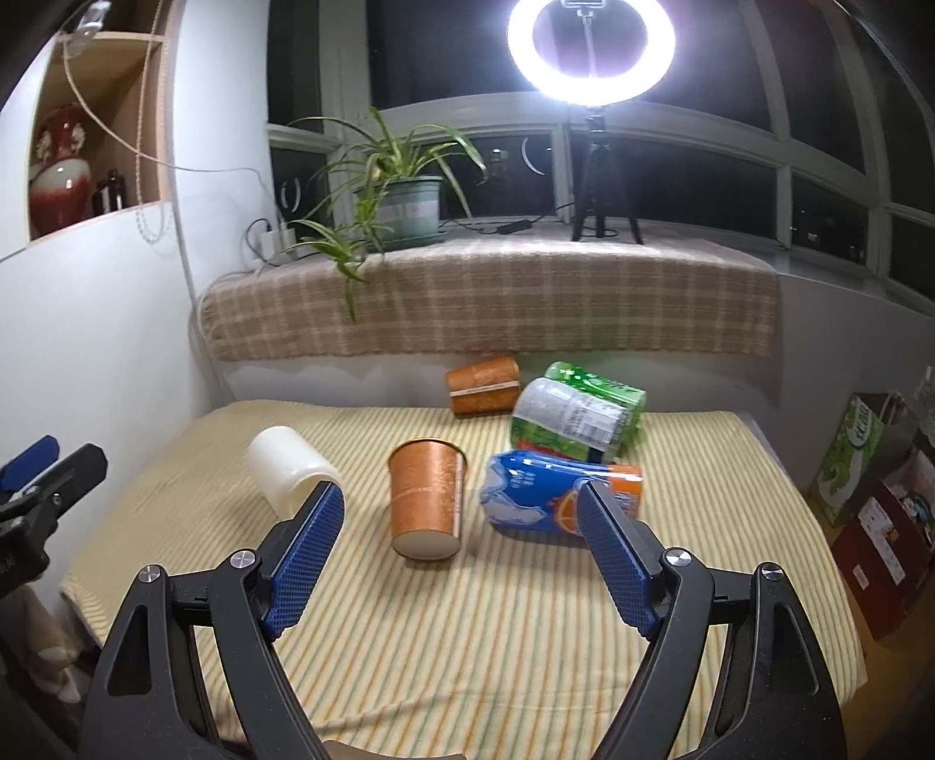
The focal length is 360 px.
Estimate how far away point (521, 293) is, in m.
0.420
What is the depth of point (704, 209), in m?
0.905
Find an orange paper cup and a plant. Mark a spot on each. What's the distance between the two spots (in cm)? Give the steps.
Orange paper cup: at (426, 494), depth ≈ 25.7 cm
Plant: at (404, 198), depth ≈ 49.9 cm
Difference across the image ≈ 37.8 cm
Depth difference = 49.9 - 25.7 = 24.2 cm
Straight-line distance = √(difference across the image² + depth difference²) = √(37.8² + 24.2²) = 44.9 cm
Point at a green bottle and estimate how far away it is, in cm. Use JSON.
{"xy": [576, 412], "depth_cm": 30.3}
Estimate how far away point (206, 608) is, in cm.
5.5
